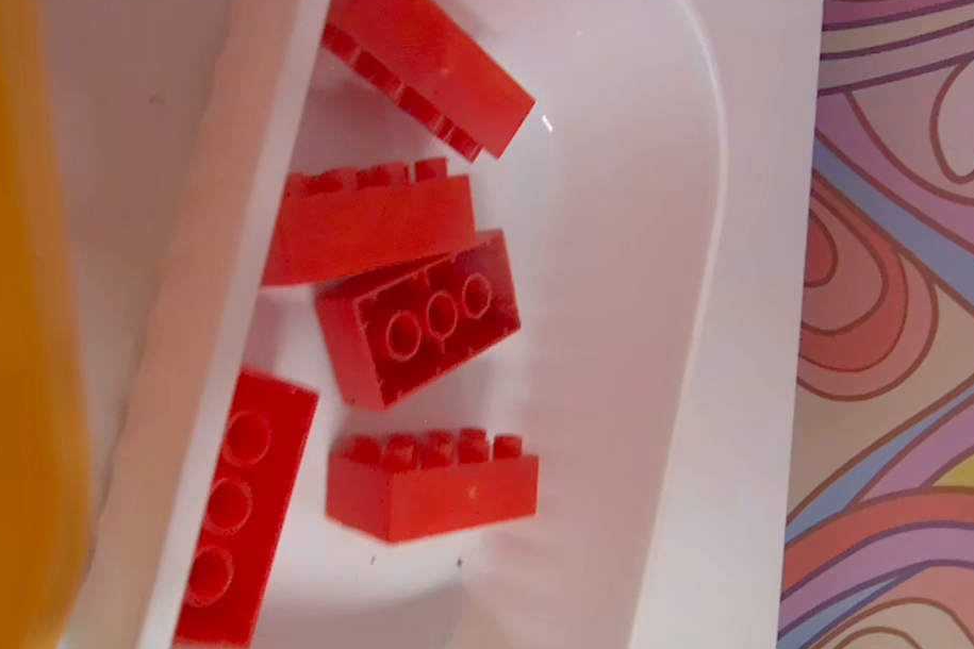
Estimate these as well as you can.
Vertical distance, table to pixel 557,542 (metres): 0.03
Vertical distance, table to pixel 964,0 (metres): 0.05
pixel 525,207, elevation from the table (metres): 0.00
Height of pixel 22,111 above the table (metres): 0.06
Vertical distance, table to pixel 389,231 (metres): 0.03
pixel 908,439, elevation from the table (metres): 0.05
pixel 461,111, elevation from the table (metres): 0.03
